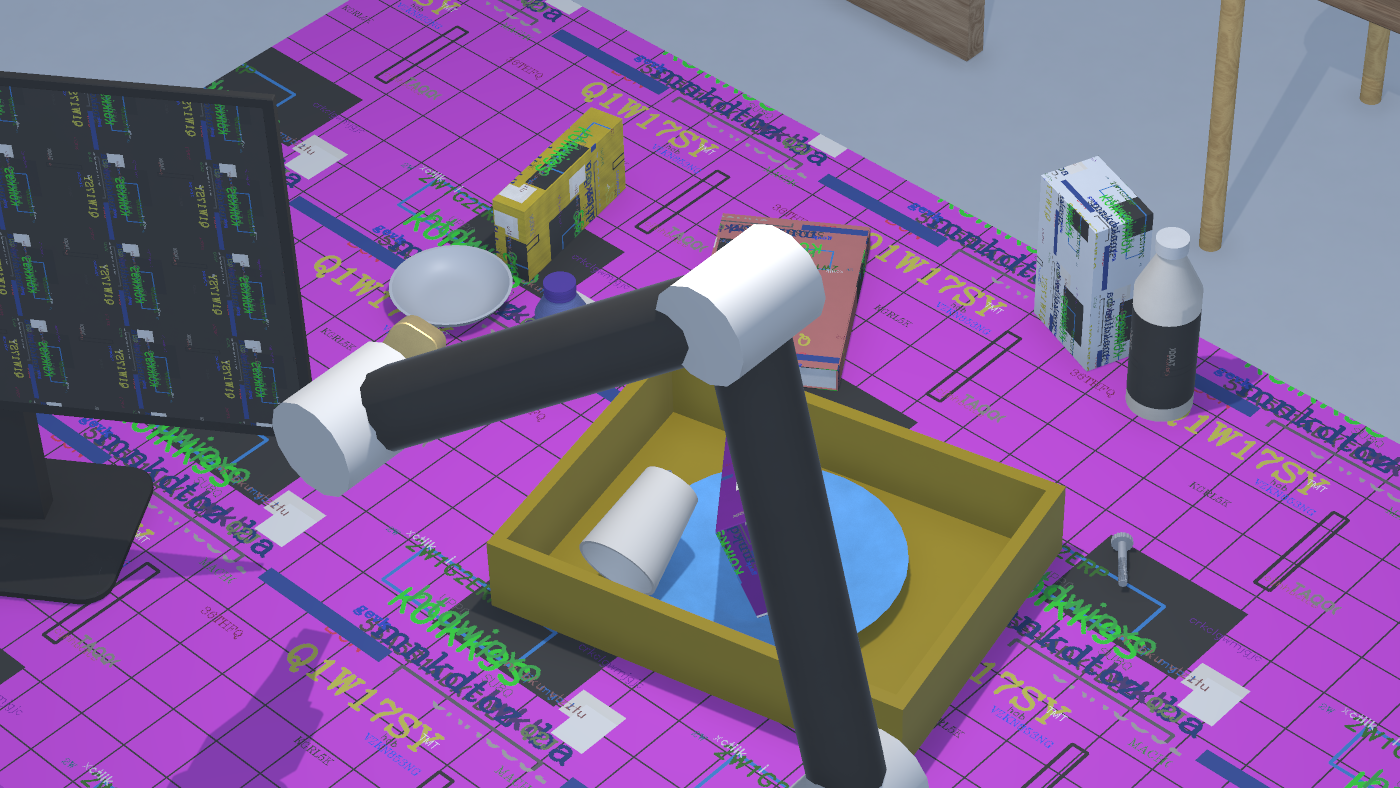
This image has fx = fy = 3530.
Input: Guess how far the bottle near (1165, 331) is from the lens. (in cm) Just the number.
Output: 313
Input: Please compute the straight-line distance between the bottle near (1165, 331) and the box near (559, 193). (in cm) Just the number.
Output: 61
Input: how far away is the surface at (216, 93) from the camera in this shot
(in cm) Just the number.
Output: 276
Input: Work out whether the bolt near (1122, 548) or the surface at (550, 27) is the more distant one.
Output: surface at (550, 27)
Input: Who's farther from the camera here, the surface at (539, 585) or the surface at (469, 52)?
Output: surface at (469, 52)
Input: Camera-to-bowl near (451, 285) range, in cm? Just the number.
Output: 336
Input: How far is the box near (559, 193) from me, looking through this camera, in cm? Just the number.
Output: 336
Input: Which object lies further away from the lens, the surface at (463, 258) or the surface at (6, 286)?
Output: surface at (463, 258)
